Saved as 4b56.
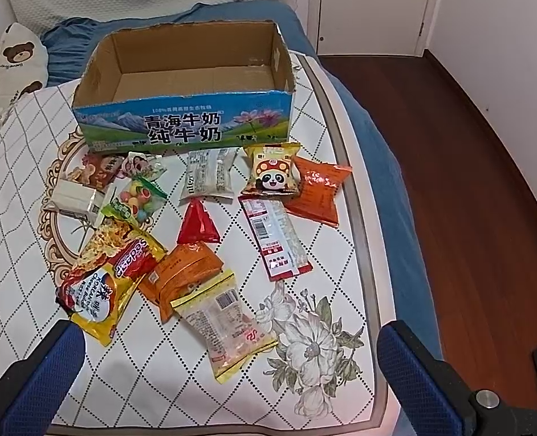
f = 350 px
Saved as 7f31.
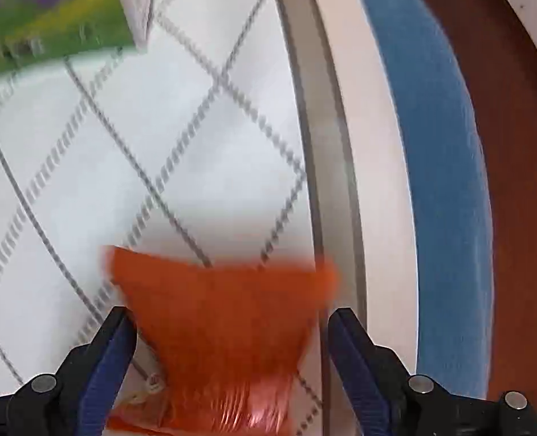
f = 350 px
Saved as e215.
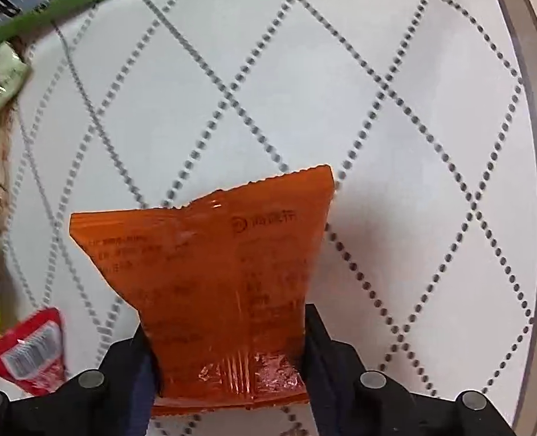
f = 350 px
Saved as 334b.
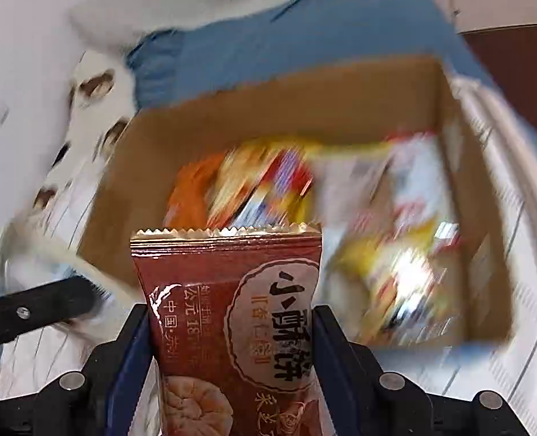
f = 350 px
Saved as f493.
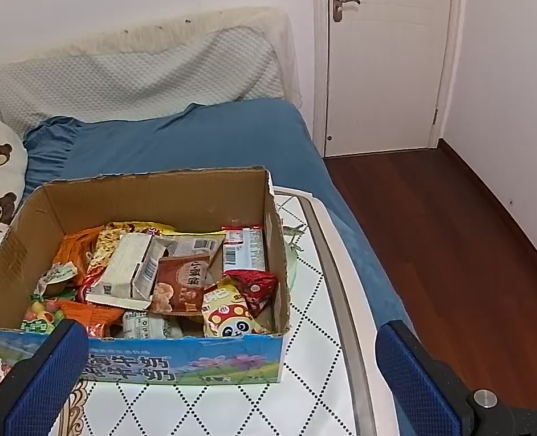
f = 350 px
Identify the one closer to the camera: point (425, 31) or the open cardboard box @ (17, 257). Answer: open cardboard box @ (17, 257)
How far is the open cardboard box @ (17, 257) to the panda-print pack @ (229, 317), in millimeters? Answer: 281
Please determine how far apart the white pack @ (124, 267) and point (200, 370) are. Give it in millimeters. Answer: 144
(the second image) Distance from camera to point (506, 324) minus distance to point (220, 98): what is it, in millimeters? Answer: 609
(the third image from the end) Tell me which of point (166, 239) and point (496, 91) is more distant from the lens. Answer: point (496, 91)
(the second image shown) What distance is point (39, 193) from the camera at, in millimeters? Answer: 137
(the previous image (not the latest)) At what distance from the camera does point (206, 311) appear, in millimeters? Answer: 104
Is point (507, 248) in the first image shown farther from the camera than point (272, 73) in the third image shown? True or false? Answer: true
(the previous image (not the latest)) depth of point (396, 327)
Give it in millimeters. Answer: 241
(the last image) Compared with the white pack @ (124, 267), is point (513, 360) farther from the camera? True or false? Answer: true
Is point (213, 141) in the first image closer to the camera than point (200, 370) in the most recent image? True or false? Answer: false
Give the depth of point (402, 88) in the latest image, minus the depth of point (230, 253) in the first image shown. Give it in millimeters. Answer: 1489
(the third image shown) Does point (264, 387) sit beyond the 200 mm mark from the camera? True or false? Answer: false
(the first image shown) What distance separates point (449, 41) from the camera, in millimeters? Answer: 1850
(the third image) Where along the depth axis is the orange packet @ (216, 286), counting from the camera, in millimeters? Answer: 93
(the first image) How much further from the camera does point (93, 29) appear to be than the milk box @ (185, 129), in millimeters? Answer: 1059
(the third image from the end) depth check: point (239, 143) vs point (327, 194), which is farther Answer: point (239, 143)
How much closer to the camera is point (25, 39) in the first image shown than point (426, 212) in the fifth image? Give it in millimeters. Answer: 488
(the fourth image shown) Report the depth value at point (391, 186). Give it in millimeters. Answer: 322
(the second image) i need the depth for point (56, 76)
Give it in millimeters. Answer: 149
